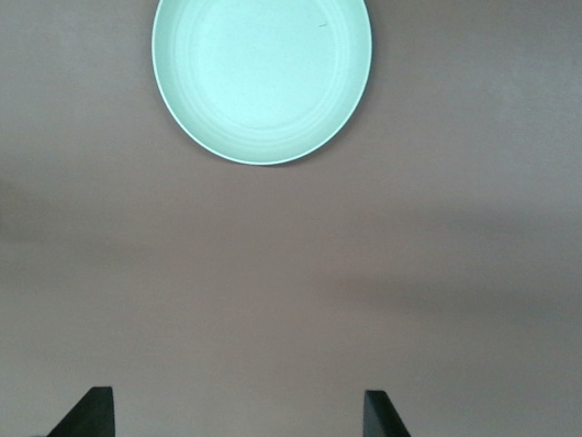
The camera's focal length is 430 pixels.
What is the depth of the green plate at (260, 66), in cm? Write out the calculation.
Physical size ≈ 22.6 cm
Edges: (154, 72), (369, 72)
Size in the image = 369 − 154 = 215 px
Depth = focal length × physical size ÷ size in the image = 430 × 22.6 ÷ 215 = 45.2 cm
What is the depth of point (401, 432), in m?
0.12
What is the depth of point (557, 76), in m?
0.43
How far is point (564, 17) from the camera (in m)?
0.42
